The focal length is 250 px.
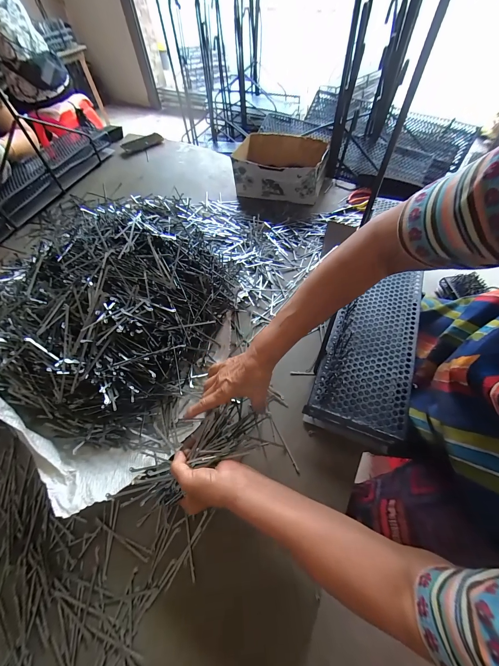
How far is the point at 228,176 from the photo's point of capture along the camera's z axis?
95.1 centimetres

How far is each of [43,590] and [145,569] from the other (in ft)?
0.47

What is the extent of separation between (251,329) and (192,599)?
458mm

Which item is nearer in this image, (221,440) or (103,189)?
(221,440)

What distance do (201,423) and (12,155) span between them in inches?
45.95

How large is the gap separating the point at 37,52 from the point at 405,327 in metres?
2.70

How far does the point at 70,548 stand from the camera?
1.274ft

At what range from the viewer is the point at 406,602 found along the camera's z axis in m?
0.25

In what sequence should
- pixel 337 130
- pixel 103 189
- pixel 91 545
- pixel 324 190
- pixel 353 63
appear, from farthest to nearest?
1. pixel 103 189
2. pixel 324 190
3. pixel 337 130
4. pixel 353 63
5. pixel 91 545

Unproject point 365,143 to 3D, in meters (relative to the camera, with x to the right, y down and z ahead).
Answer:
(0.411, -0.667, 0.892)

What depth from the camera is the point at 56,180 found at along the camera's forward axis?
90.2 centimetres

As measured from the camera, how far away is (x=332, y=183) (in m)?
0.86

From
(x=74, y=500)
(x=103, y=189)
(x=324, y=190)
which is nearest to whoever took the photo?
(x=74, y=500)

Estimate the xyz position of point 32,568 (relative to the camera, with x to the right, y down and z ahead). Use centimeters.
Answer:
(-32.2, 34.9, 37.5)

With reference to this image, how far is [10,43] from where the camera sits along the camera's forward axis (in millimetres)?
1529

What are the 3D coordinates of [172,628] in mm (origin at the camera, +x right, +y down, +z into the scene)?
(-104, 400, 343)

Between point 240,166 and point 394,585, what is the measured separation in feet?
3.16

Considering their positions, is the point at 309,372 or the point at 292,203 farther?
the point at 292,203

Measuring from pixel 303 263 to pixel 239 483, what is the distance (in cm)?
55.0

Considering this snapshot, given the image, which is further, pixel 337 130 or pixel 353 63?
pixel 337 130

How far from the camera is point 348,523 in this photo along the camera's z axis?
318 millimetres

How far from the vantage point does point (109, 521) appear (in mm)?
406

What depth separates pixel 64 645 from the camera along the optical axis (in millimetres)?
333
